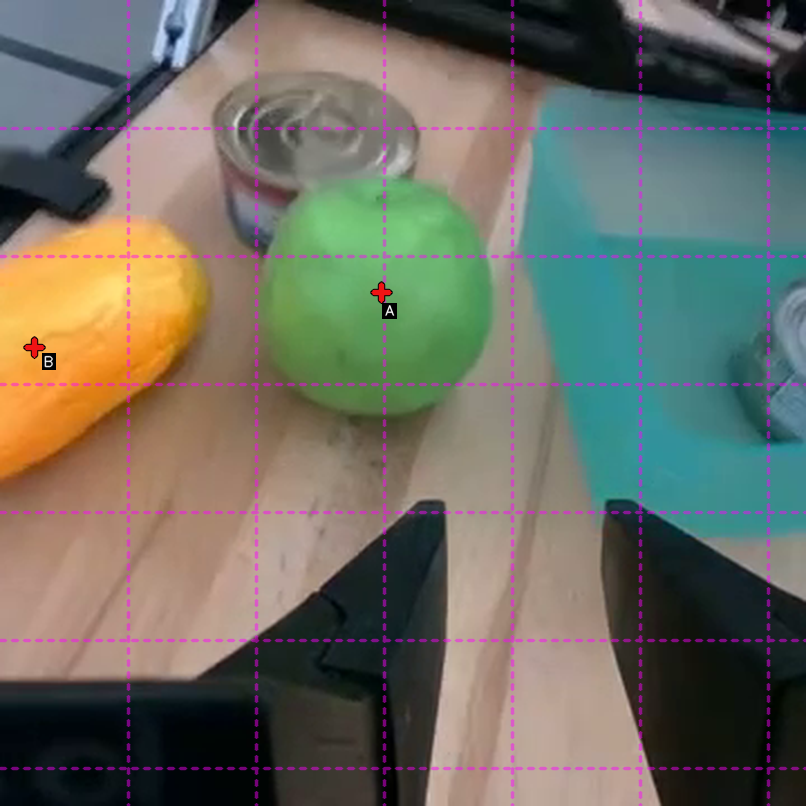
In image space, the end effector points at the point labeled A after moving up.
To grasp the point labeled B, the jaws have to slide left.
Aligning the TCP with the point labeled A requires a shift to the left.
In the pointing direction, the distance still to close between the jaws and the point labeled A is one hundred twenty-five millimetres.
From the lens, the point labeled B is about two hundred three millimetres away.
